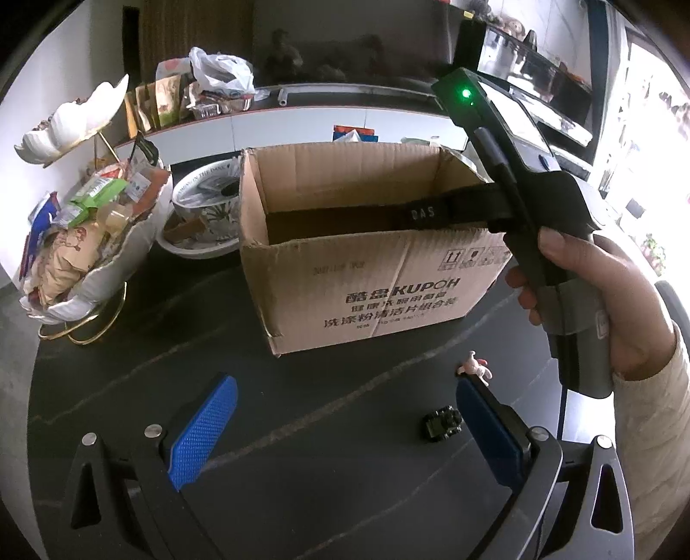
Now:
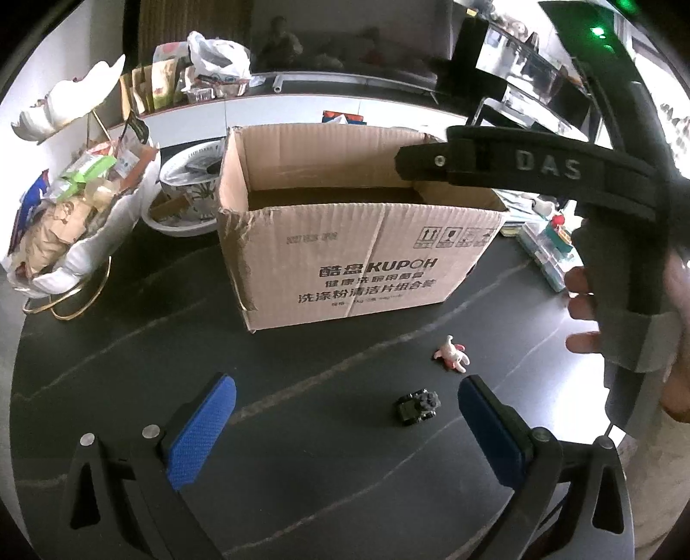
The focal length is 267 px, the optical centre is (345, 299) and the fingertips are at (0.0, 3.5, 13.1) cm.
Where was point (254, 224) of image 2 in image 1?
[281, 257]
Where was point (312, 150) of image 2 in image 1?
[328, 171]
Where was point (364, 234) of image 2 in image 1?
[390, 260]
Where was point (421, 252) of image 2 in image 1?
[444, 273]
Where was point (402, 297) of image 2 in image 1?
[425, 315]
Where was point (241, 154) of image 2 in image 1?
[257, 178]
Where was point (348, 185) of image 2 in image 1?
[366, 204]
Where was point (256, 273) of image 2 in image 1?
[282, 302]
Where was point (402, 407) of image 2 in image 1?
[429, 425]
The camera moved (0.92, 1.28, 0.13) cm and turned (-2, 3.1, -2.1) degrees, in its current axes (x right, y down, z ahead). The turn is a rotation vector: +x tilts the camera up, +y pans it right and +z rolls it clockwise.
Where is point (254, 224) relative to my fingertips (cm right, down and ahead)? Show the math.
In image 1: (281, 257)
Lens distortion: too large to triangulate
Estimated depth ≈ 14.2 cm
Right of the camera ≈ -5.2 cm
Down from the camera ≈ -4.3 cm
From the fingertips = (right, down, depth) − fingertips = (-5.2, -4.3, 14.2) − (0.0, 3.5, 13.1) = (-5.2, -7.8, 1.1) cm
If I closed now, would that point be between the fingertips? no
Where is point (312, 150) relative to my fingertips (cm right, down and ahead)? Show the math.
In image 1: (328, 171)
Lens distortion: too large to triangulate
Estimated depth ≈ 24.2 cm
Right of the camera ≈ -3.4 cm
Down from the camera ≈ -15.3 cm
From the fingertips = (right, down, depth) − fingertips = (-3.4, -15.3, 24.2) − (0.0, 3.5, 13.1) = (-3.4, -18.8, 11.1) cm
If I closed now, would that point be between the fingertips? no
